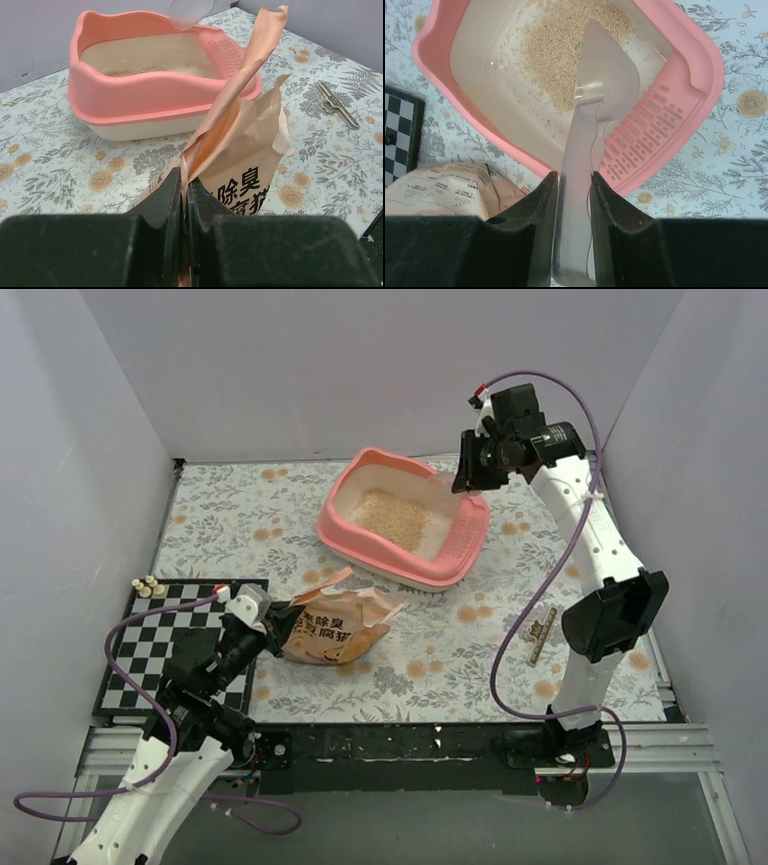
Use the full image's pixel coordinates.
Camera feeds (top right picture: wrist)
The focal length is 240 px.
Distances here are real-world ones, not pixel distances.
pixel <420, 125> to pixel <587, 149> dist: 50.1 cm
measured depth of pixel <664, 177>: 38.2 cm
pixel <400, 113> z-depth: 49.9 cm
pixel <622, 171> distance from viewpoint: 30.7 cm
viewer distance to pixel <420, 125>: 50.9 cm
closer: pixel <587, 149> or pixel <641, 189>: pixel <587, 149>
